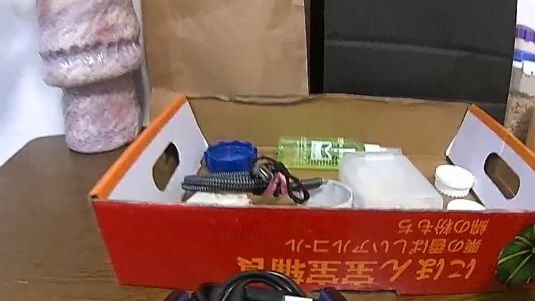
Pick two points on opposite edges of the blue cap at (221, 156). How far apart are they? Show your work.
Physical span ≈ 5.5 cm
Edge pixels: (202, 157), (257, 155)
Span in the image = √((257 - 202)² + (157 - 155)²) = 55 px
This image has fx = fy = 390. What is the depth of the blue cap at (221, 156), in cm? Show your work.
Depth = focal length × physical span / span in the image = 390 × 5.5 / 55 = 39.0 cm
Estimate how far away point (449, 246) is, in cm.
21.0
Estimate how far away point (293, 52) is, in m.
0.437
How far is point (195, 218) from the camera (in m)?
0.213
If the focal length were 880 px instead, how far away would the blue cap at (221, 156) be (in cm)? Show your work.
Depth = focal length × physical span / span in the image = 880 × 5.5 / 55 = 88.0 cm
